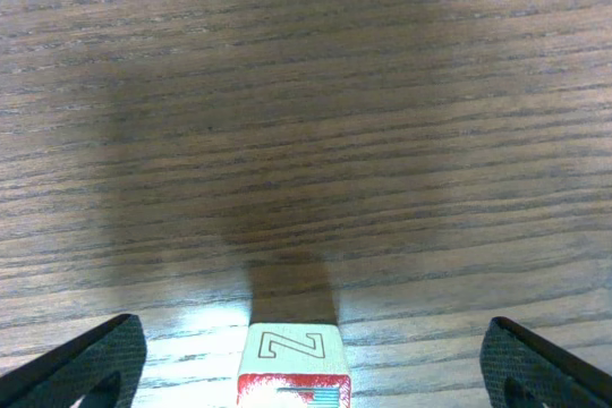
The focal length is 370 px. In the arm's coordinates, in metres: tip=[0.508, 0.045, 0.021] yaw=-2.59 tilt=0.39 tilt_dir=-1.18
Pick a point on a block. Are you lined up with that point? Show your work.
Block: at (292, 368)
Where the gripper would land: (301, 297)
Error right in the picture ≈ -0.004 m
Error up in the picture ≈ -0.010 m
Picture right, in the arm's axes = (cos(yaw), sin(yaw)) = (cos(-2.59), sin(-2.59)) = (-0.852, -0.524)
Picture up, in the arm's axes = (-sin(yaw), cos(yaw)) = (0.524, -0.852)
Move = error right * picture right + error up * picture up = -0.004 * (-0.852, -0.524) + (-0.010) * (0.524, -0.852) = (-0.002, 0.011) m
New position = tip + move = (0.508, 0.045) + (-0.002, 0.011) = (0.506, 0.056) m
Distance to move = sqrt((-0.002)^2 + 0.011^2) = 0.011 m
Lined up (within 0.02 m)? 0.011 < 0.02, so yes
